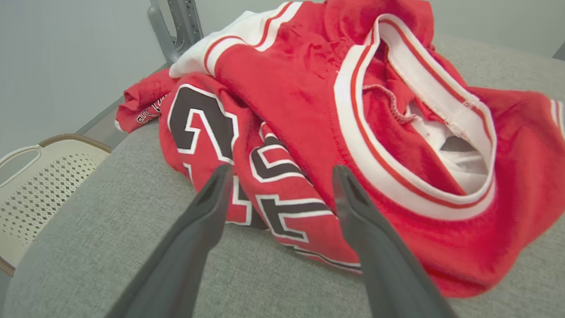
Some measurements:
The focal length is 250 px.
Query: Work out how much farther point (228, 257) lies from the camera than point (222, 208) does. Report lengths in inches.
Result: 2 inches
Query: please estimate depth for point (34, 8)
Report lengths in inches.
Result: 18 inches
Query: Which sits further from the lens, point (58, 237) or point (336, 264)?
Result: point (58, 237)
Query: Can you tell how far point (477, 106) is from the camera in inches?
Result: 6 inches
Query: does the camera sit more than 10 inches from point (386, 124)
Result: no
